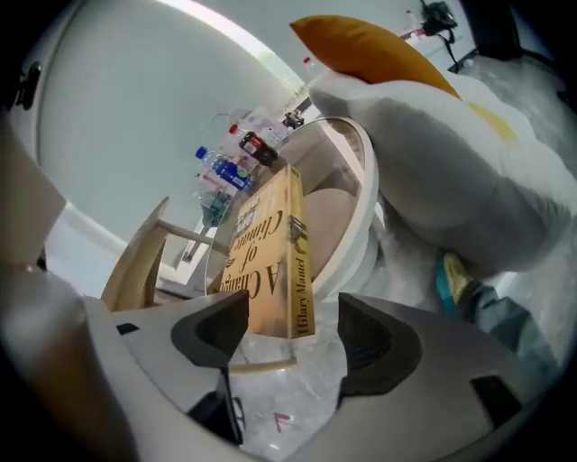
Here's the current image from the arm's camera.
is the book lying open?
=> No, the book is closed.
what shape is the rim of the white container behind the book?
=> Rounded, roughly oval
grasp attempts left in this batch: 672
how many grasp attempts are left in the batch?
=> 672 grasp attempts
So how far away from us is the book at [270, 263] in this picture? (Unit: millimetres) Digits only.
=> 139
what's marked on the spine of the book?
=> The spine has the name Hilary Mantel printed on it in dark letters.
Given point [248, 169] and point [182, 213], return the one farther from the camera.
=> point [182, 213]
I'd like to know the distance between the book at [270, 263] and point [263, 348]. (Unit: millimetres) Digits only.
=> 688
